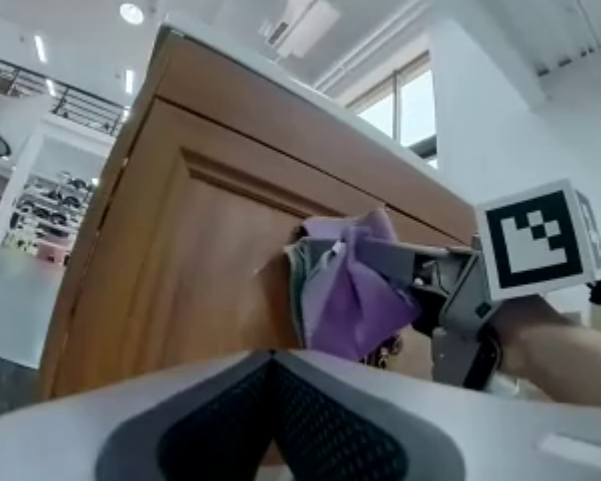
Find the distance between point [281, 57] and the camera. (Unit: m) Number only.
5.88
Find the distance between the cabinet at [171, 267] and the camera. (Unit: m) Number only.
0.22
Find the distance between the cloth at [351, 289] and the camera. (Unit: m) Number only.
0.29
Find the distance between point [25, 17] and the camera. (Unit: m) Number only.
3.96
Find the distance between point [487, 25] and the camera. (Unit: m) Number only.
1.81
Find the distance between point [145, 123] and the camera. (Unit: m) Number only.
0.21
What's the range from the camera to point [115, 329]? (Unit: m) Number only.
0.19
